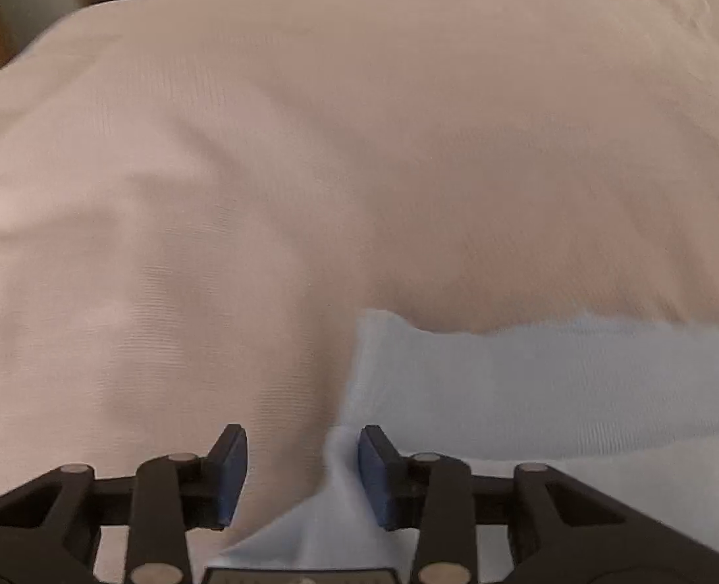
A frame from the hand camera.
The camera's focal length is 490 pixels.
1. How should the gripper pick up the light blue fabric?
Pinch a raised fold or edge of it gently and lift slowly, so it doesn't snag or stretch.
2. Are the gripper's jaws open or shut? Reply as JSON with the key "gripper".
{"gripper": "open"}
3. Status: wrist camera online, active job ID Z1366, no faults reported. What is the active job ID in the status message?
The active job ID is Z1366.
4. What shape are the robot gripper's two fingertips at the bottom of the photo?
They are narrow, angular pads that stick up and slant slightly.
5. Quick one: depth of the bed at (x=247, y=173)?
I'd estimate 10.7 inches.
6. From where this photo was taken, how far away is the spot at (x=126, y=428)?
About 7.5 inches from the camera.
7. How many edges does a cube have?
Twelve edges
